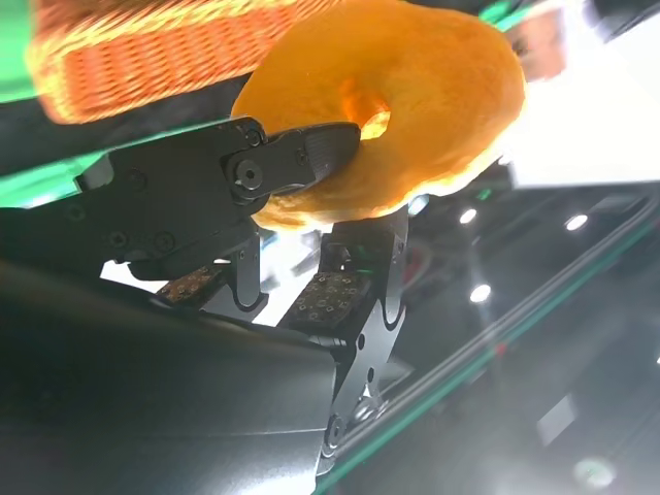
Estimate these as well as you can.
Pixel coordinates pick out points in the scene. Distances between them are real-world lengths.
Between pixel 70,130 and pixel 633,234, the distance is 12.6 ft.
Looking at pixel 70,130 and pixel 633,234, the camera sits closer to pixel 70,130.
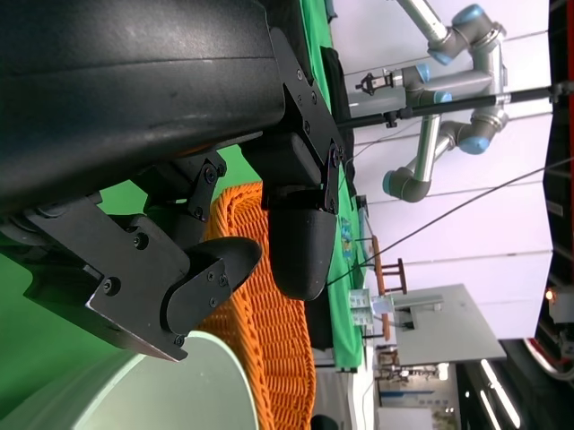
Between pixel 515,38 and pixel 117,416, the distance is 6.3 ft.
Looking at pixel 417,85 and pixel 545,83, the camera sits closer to pixel 417,85.
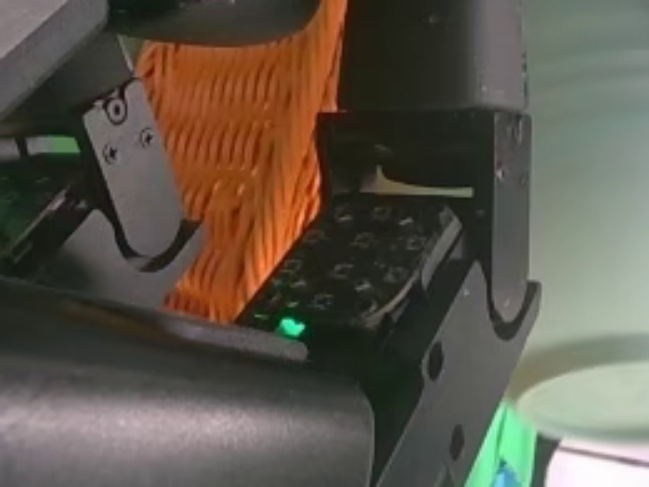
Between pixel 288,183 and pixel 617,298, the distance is 0.3 ft.
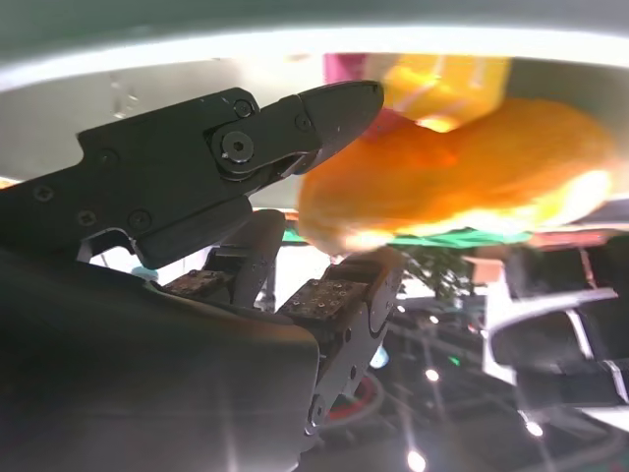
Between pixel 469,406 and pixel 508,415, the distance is 1.3 ft.
